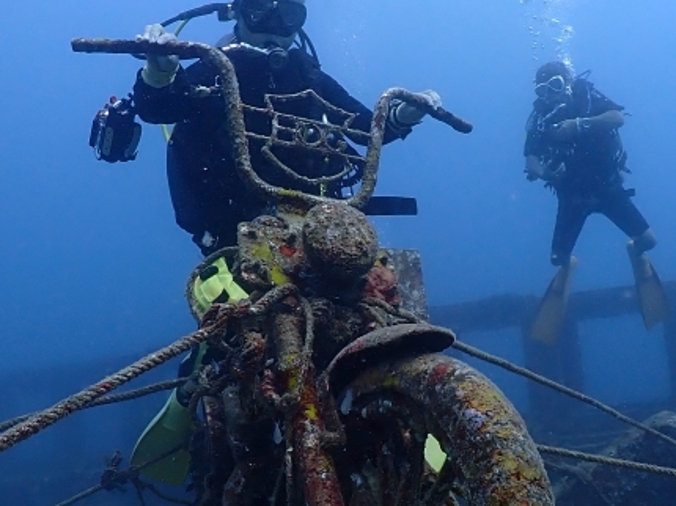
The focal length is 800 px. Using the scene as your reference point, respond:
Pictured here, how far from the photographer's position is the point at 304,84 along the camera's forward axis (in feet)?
16.3

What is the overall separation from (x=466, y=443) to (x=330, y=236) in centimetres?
111

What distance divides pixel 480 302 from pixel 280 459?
376 inches

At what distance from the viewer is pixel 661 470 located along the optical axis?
9.08ft

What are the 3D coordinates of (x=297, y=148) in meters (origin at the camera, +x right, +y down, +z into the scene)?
(-0.17, -0.46, 3.78)

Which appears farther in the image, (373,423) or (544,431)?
(544,431)

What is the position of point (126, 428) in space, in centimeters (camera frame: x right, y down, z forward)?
(-428, 363, 1650)

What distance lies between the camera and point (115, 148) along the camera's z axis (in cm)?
426

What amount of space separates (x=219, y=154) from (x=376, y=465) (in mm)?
2351

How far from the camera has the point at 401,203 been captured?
13.5ft

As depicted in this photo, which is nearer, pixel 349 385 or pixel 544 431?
pixel 349 385

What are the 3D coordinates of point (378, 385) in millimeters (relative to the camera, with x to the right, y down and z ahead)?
(126, 411, 2409)

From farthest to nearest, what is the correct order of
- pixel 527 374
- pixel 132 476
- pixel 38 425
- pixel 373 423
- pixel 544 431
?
1. pixel 544 431
2. pixel 132 476
3. pixel 527 374
4. pixel 373 423
5. pixel 38 425

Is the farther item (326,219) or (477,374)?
(326,219)

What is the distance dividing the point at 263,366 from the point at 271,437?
338mm

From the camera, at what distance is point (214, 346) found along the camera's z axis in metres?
3.32

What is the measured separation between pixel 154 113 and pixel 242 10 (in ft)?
3.56

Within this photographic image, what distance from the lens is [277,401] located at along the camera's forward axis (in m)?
2.56

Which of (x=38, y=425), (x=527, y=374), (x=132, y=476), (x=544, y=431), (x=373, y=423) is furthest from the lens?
(x=544, y=431)

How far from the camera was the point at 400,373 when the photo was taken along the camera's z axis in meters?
2.32

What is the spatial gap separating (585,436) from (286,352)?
787 cm

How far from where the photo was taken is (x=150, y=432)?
414 centimetres

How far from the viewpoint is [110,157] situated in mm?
4347
